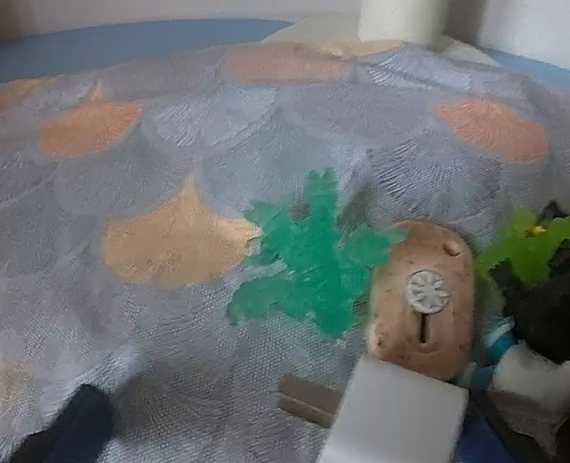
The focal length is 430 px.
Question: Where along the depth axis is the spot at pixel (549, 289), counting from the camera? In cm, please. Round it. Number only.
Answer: 11

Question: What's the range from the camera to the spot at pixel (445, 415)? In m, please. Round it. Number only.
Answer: 0.08

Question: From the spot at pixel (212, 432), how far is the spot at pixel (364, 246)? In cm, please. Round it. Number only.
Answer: 7

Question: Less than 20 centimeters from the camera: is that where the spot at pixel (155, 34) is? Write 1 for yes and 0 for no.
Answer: 0

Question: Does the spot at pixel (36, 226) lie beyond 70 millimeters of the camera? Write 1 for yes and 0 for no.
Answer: 1

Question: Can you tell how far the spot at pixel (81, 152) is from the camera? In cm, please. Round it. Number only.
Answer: 18

